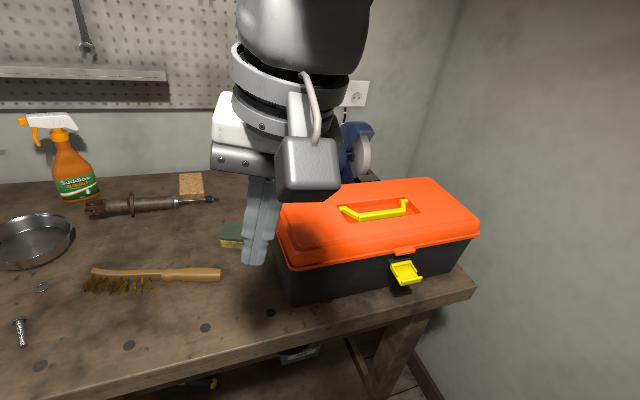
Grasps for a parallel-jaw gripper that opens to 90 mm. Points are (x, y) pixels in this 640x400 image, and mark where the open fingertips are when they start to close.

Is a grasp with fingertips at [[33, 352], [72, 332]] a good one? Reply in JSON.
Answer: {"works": false, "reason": "misses"}

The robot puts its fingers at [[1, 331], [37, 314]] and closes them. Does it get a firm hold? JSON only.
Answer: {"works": true}

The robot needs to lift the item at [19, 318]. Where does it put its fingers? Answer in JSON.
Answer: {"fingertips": [[7, 339], [35, 326]]}

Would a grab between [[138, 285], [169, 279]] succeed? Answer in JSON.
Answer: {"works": false, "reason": "too_narrow"}

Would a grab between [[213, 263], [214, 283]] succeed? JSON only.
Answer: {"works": false, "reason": "off_balance"}

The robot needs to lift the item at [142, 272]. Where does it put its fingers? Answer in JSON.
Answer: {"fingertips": [[151, 299], [163, 267]]}

